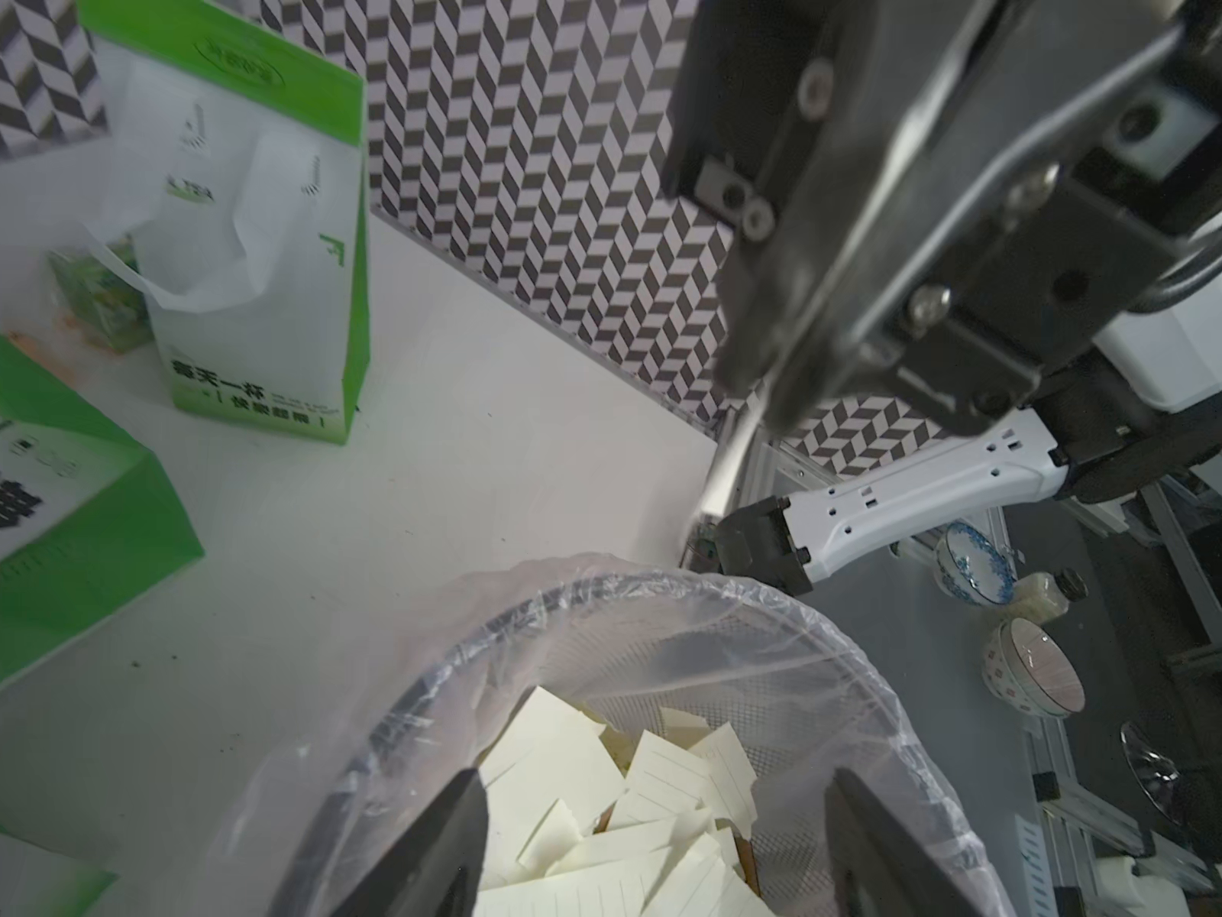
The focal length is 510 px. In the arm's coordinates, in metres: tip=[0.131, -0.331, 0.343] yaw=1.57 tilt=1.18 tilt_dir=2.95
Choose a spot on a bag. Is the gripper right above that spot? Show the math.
Bag: at (234, 196)
Spot straight below the gripper: (423, 883)
Error right in the picture ≈ -0.193 m
Error up in the picture ≈ 0.282 m
Picture right, in the arm's axes = (cos(yaw), sin(yaw)) = (cos(1.57), sin(1.57)) = (0.001, 1.000)
Picture up, in the arm's axes = (-sin(yaw), cos(yaw)) = (-1.000, 0.001)
Move = error right × picture right + error up × picture up = -0.193 × (0.001, 1.000) + 0.282 × (-1.000, 0.001) = (-0.282, -0.193) m
Target = tip + move = (0.131, -0.331) + (-0.282, -0.193) = (-0.151, -0.524) m
Length of the move = √((-0.282)² + (-0.193)²) = 0.342 m
Lined up (within 0.02 m)? 0.342 ≥ 0.02, so no
